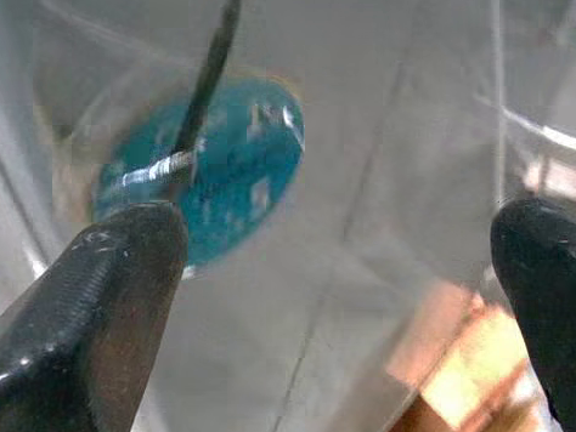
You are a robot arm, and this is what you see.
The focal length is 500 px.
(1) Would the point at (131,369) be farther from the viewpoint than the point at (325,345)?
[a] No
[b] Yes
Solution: [a] No
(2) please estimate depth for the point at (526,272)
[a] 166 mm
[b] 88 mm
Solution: [b] 88 mm
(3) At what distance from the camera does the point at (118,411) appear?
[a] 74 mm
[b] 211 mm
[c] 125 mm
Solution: [a] 74 mm
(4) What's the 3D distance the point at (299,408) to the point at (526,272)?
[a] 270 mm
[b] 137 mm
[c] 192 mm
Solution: [a] 270 mm
